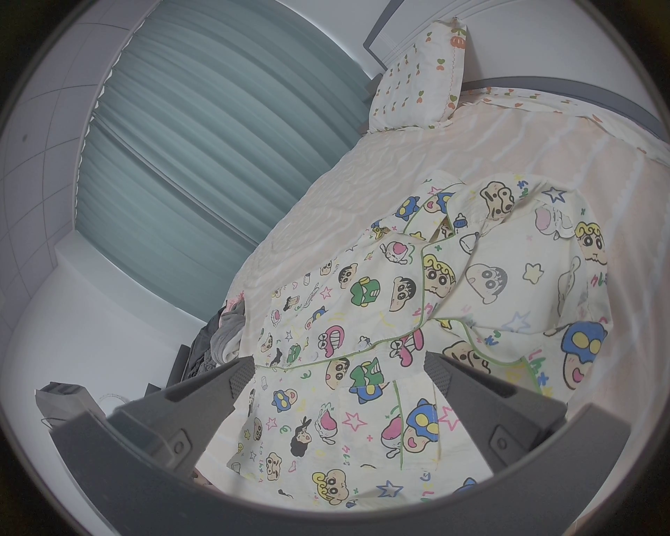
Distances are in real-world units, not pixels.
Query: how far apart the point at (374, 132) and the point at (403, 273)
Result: 39.0 inches.
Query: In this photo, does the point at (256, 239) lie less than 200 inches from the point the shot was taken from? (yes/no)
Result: Yes.
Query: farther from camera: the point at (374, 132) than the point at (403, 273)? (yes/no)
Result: Yes.
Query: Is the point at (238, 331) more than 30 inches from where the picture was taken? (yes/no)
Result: No.
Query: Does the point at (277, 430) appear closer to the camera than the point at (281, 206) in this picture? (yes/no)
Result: Yes.
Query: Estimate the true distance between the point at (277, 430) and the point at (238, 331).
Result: 16.3 inches.
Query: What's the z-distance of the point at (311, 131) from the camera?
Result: 45.7 inches.
